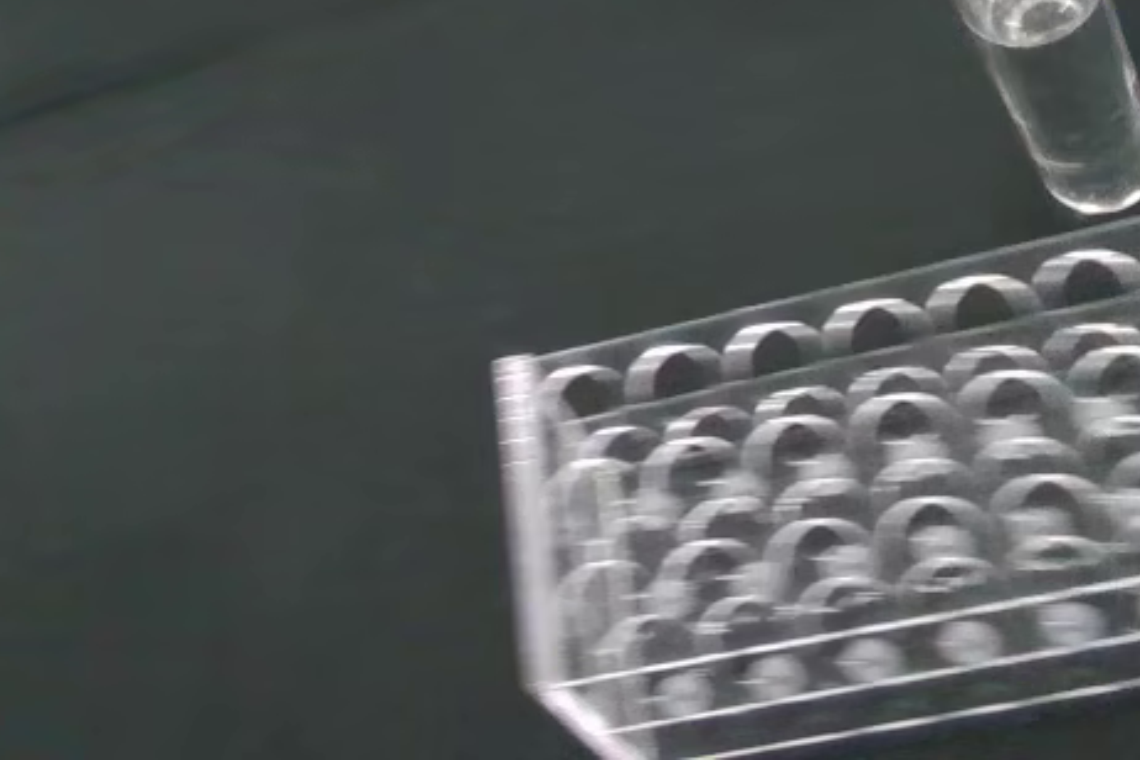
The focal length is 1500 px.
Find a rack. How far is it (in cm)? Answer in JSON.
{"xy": [953, 487], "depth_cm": 37.8}
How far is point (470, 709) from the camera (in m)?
0.39
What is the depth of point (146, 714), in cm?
42.2
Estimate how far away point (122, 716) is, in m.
0.42
